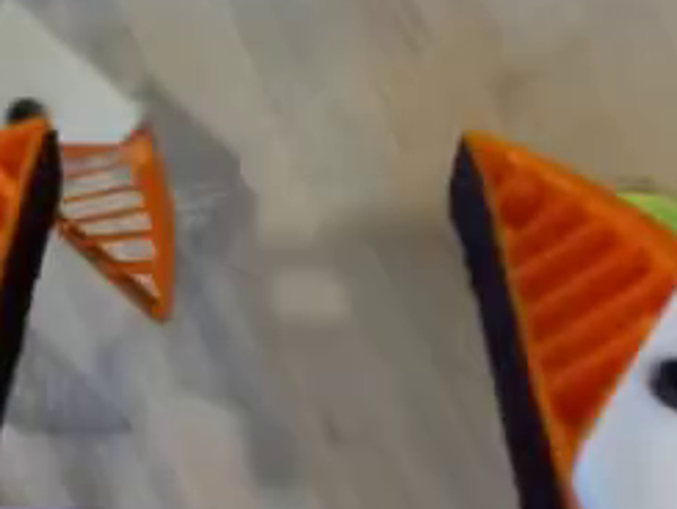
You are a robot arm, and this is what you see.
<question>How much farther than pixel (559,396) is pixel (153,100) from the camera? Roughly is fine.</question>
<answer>Around 318 millimeters</answer>
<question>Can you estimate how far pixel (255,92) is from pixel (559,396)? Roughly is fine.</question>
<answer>Around 337 millimeters</answer>
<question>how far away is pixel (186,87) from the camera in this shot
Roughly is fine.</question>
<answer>Around 454 millimeters</answer>
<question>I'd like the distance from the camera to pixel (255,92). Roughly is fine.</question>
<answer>Around 454 millimeters</answer>
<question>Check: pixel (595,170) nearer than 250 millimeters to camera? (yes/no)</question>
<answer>No</answer>
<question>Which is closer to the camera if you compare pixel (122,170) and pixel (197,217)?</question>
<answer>Pixel (122,170)</answer>
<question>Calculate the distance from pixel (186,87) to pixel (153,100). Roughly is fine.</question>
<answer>Around 17 millimeters</answer>
